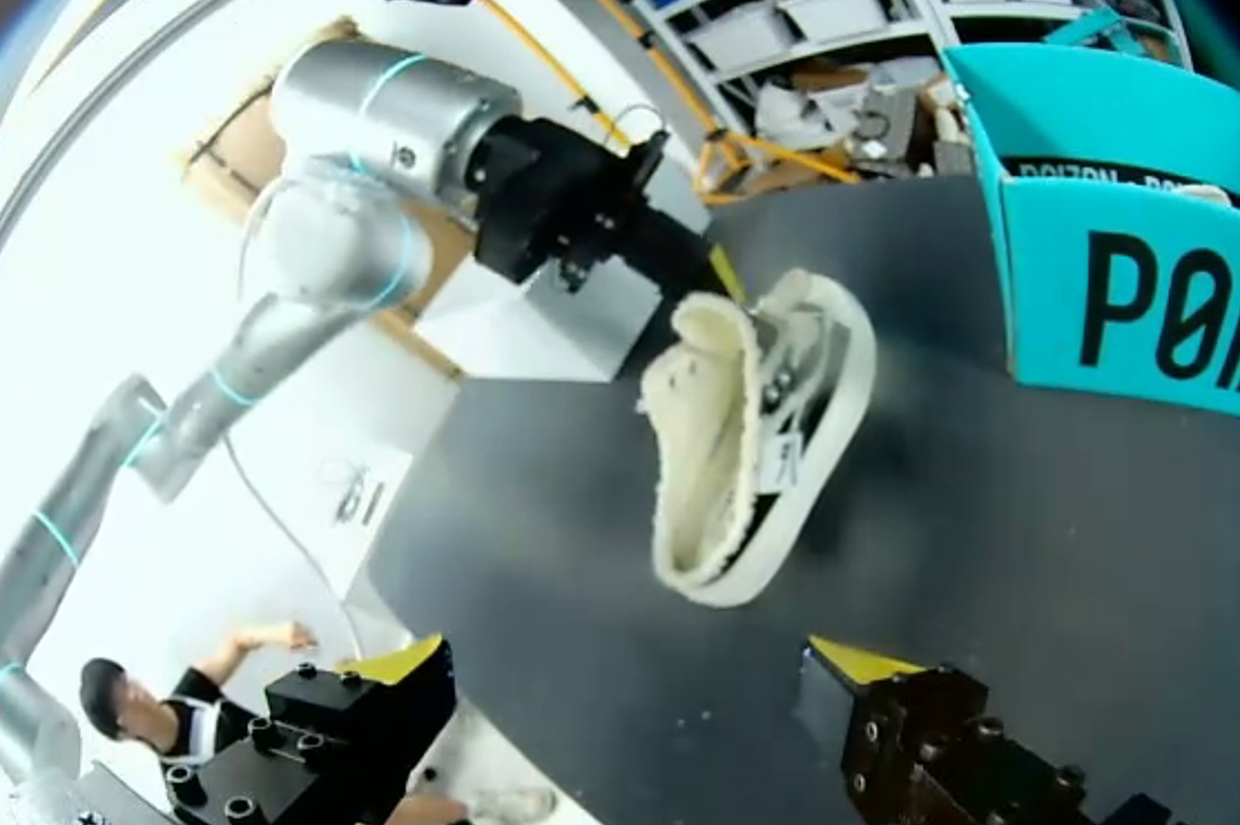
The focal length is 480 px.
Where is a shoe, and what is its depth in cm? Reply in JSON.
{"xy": [754, 404], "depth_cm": 24.3}
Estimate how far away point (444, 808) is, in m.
1.066
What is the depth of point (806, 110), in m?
1.688
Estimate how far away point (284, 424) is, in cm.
121.7
